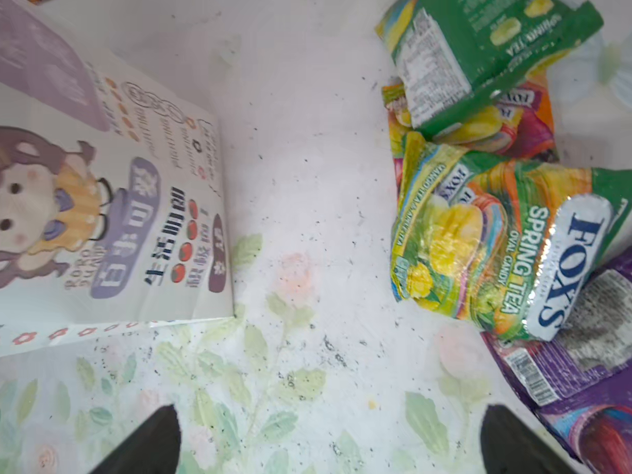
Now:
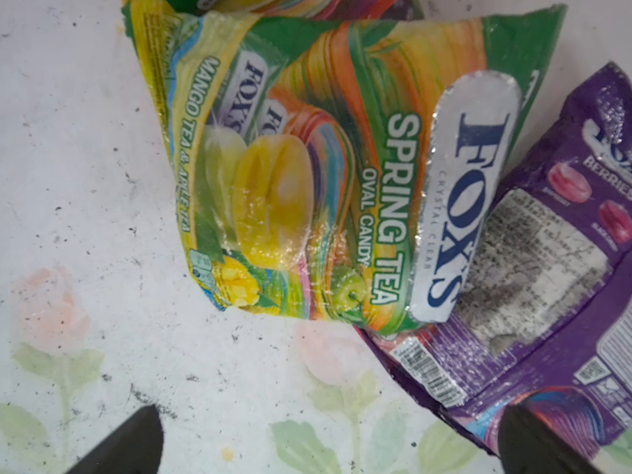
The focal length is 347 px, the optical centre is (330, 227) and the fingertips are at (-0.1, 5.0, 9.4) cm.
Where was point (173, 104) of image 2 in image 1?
[415, 181]
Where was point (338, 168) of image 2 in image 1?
[497, 227]
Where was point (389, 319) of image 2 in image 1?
[510, 327]
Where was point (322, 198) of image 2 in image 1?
[484, 241]
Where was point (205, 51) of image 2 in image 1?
[438, 160]
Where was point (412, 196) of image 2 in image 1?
[537, 251]
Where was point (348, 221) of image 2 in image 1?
[497, 256]
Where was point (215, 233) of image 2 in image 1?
[417, 248]
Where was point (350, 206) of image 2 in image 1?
[499, 249]
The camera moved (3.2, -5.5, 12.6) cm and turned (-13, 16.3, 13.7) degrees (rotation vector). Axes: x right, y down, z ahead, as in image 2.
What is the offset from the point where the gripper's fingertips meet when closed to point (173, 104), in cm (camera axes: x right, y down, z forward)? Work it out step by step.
In image 1: (415, 181)
Lens distortion: small
Corrected for the turn = (415, 181) rotated by (13, -16.3, -13.7) degrees = (294, 91)
Parallax in x = 294 - 173 = 121 px
Pixels from centre = 294 - 330 = -36 px
Depth = (focal length * move right - pixels from centre * move ahead) / parallax = (347 * 3.2 - (-36) * 12.6) / 121 = (1110.4 - (-453.6)) / 121 = 1564 / 121 = 12.9 cm
Right of the camera ≈ -5.8 cm
Down from the camera ≈ -4.3 cm
Offset = (right, down, depth) - fingertips = (-5.8, -4.3, 12.9) - (-0.1, 5.0, 9.4) = (-5.7, -9.3, 3.5) cm
Between the fingers? no
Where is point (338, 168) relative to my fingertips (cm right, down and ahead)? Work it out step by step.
In image 1: (497, 227)
Lens distortion: small, but non-square pixels can throw off triangulation
Estimated depth ≈ 12.6 cm
Right of the camera = (x - centre x) * depth / focal length = (338 - 330) * 12.6 / 347 = 0.3 cm
Down from the camera = (y - centre y) * depth / focal length = (168 - 227) * 12.6 / 347 = -2.1 cm
Offset = (right, down, depth) - fingertips = (0.3, -2.1, 12.6) - (-0.1, 5.0, 9.4) = (0.4, -7.1, 3.2) cm
Between the fingers? no
